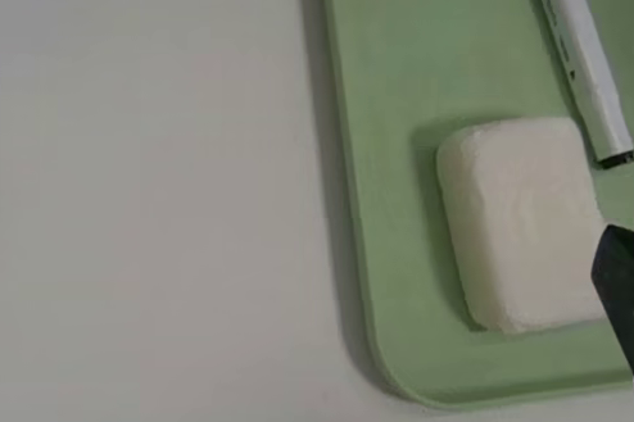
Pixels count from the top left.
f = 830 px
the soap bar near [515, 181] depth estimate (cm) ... 33.1
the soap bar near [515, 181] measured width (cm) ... 6.2
